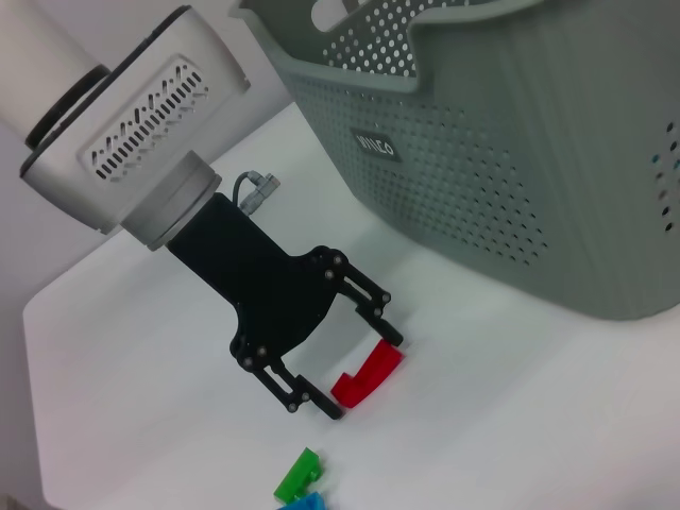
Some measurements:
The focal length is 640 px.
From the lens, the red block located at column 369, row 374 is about 41cm away.
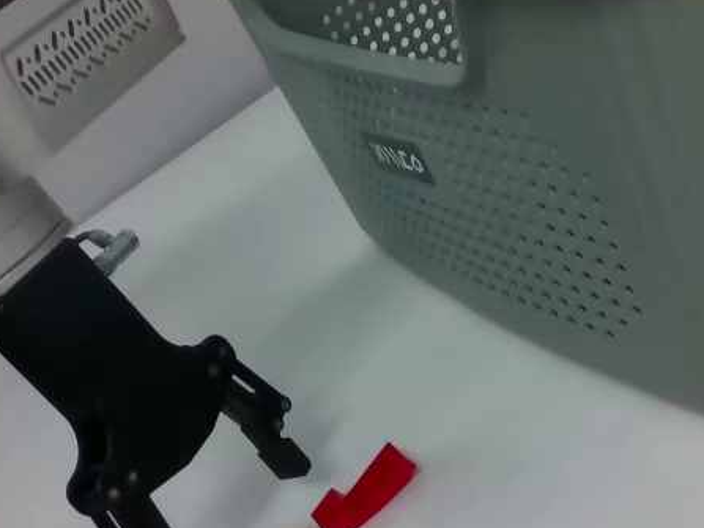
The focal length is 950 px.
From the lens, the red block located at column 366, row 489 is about 42cm away.
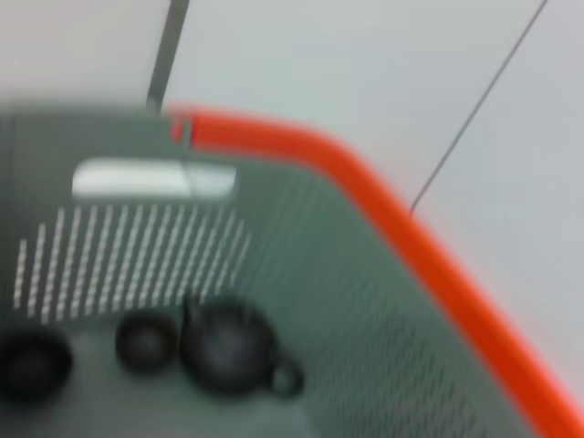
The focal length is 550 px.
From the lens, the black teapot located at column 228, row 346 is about 42cm away.
